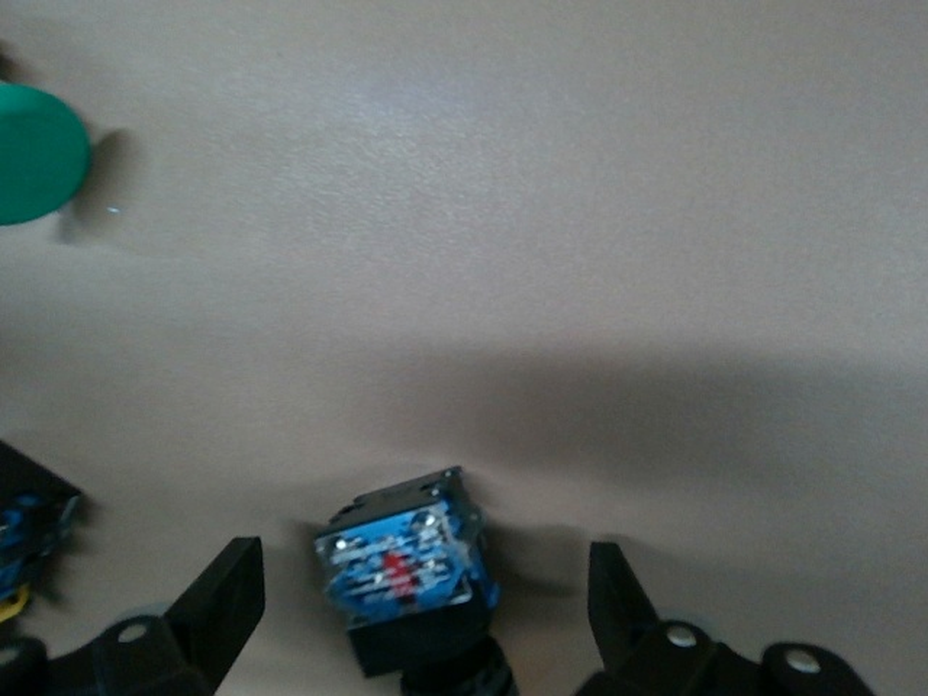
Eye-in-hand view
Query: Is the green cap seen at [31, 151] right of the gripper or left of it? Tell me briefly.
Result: The green cap seen at [31, 151]? left.
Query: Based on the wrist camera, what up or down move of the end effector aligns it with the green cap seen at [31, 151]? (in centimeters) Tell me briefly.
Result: About 11.2 centimetres up.
